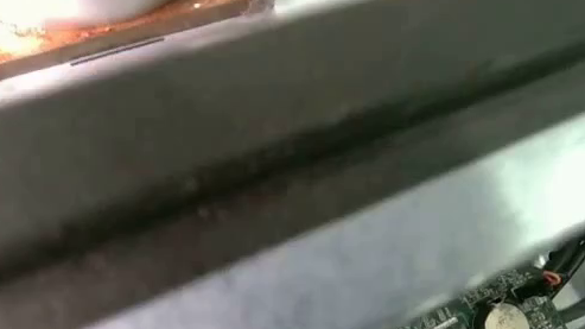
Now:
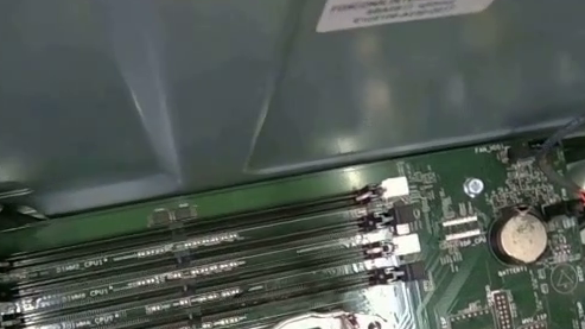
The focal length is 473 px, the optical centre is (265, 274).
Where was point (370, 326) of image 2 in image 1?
out of view
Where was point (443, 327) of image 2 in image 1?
out of view
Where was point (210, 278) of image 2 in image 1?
out of view
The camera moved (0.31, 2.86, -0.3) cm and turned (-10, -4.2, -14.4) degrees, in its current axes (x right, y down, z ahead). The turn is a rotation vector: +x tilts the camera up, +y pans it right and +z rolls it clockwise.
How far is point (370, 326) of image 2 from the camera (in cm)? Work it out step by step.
Match in image 1: out of view, so can't triangulate
Estimated depth ≈ 18.0 cm
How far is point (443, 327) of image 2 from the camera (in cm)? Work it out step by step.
Match in image 1: out of view, so can't triangulate
Estimated depth ≈ 18.5 cm
